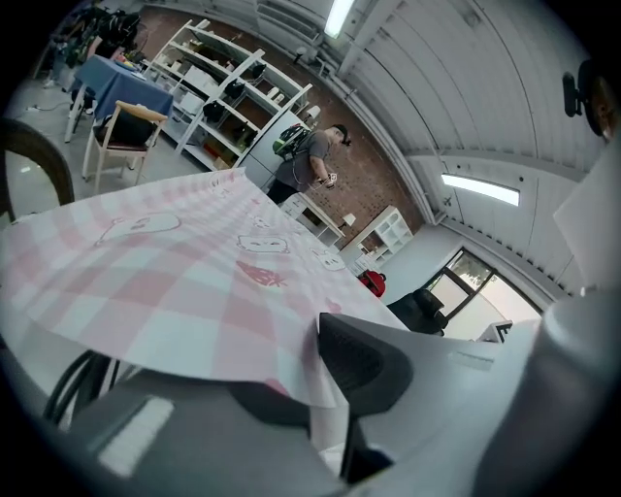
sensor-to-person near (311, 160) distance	1.32m.
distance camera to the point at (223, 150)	1.99m.
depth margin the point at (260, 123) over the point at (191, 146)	0.37m.
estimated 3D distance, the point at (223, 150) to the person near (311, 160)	1.80m.
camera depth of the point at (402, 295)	2.84m.
